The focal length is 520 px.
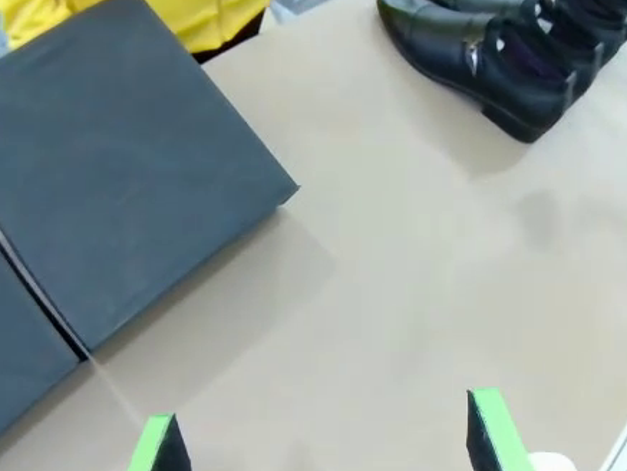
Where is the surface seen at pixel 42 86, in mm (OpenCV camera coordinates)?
(-222, -125, 378)

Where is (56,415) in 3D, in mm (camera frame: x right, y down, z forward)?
(-213, 145, 376)

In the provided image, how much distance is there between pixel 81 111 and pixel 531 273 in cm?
45.4

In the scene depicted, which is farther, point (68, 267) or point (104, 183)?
point (104, 183)

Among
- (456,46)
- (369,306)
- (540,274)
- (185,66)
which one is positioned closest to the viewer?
(185,66)

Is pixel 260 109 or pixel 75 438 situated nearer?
pixel 75 438

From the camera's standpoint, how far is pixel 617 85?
68.4 cm

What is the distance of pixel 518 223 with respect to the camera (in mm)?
534

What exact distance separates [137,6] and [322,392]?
1.242 feet

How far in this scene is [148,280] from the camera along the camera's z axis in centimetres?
37.4

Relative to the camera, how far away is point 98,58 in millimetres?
401

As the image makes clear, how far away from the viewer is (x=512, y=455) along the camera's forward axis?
0.104m

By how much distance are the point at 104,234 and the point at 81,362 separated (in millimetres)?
116

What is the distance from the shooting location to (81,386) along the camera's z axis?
0.390m

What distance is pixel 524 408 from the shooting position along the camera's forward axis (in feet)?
1.459

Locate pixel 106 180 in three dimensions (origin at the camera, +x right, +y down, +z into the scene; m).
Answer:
(-0.160, -0.044, 0.381)

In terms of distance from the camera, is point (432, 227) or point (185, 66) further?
point (432, 227)

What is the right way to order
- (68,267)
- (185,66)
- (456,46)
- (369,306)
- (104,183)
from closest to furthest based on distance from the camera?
1. (68,267)
2. (104,183)
3. (185,66)
4. (369,306)
5. (456,46)

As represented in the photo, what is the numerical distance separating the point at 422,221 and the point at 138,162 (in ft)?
0.910

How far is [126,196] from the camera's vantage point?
384 millimetres

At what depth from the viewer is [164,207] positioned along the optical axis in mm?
392

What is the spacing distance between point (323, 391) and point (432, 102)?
0.353m

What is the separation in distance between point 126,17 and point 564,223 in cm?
50.1
